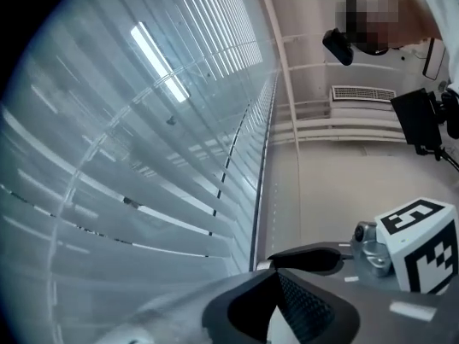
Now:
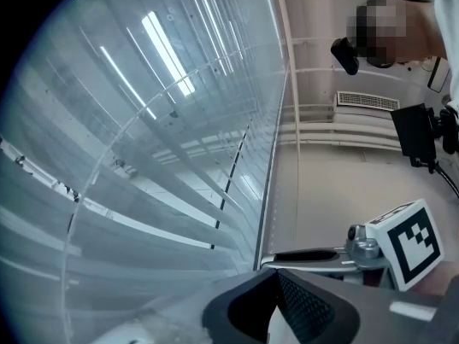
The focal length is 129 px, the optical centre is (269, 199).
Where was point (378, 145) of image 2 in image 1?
[377, 137]
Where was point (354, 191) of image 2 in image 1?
[356, 186]
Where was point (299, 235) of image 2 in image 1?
[304, 234]
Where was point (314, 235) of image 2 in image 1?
[319, 233]
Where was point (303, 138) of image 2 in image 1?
[301, 136]
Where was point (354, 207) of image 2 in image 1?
[357, 203]
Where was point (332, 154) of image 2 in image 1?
[331, 150]
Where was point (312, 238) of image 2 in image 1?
[317, 237]
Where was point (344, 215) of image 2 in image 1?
[348, 211]
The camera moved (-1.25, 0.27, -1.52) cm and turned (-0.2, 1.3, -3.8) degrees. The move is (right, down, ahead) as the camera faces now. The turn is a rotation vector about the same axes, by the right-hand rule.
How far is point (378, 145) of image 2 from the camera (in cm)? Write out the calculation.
Same point in image 1: (377, 137)
Lens distortion: too large to triangulate
Estimated depth ≈ 143.1 cm
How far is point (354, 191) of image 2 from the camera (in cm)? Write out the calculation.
Same point in image 1: (356, 186)
Lens distortion: too large to triangulate
Estimated depth ≈ 144.5 cm
